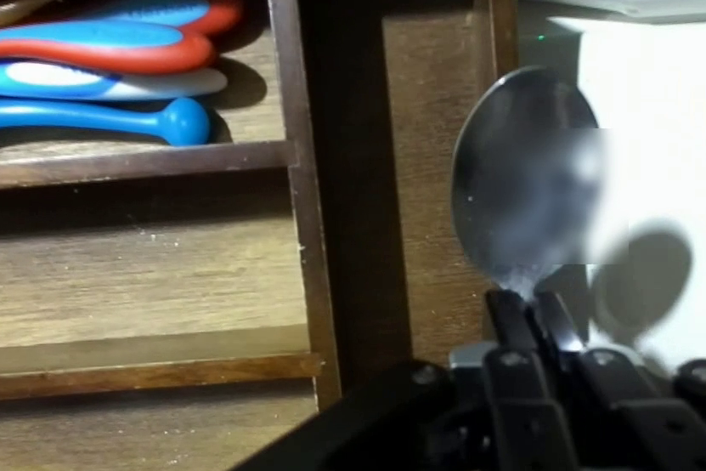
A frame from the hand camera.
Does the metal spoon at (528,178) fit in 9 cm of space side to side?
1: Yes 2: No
1: Yes

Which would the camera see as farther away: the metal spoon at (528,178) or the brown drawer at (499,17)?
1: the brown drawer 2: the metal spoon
1: the brown drawer

